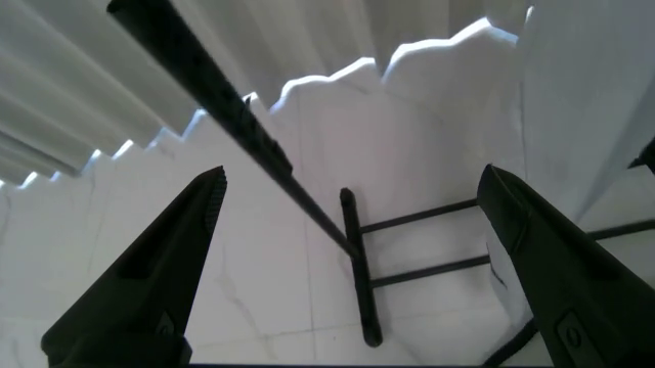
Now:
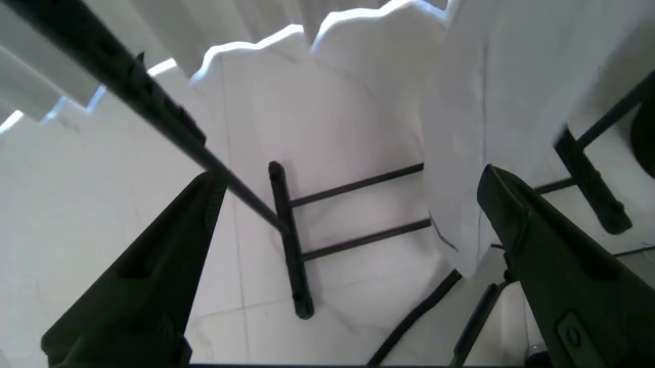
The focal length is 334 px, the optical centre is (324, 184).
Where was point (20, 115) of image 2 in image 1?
[131, 143]
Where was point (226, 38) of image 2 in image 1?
[302, 72]
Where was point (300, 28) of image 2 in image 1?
[371, 60]
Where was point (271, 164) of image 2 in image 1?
[343, 190]
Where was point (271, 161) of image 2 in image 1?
[343, 187]
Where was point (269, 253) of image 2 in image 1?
[339, 277]
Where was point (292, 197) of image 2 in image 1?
[362, 224]
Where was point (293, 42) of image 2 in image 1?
[364, 74]
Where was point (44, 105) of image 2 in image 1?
[148, 135]
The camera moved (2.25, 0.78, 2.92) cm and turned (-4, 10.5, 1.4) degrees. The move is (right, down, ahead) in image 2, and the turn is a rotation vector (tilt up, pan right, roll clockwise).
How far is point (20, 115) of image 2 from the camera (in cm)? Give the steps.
Same point in image 1: (131, 143)
Lens distortion: small
With the camera's turn undone = (131, 143) rotated by (4, -10.5, -1.4) degrees = (34, 118)
Parallax in x = 34 - 20 = 14 px
Pixels from centre = 34 - 324 = -290 px
Depth = (focal length * move right - pixels from centre * move ahead) / parallax = (334 * 2.25 - (-290) * 2.92) / 14 = (751.5 - (-846.8)) / 14 = 1598.3 / 14 = 114.2 cm
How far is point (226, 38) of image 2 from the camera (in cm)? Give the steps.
Same point in image 1: (302, 72)
Lens distortion: small
With the camera's turn undone = (302, 72) rotated by (4, -10.5, -1.4) degrees = (234, 43)
Parallax in x = 234 - 226 = 8 px, too small to triangulate
Depth ~ 108.6 cm
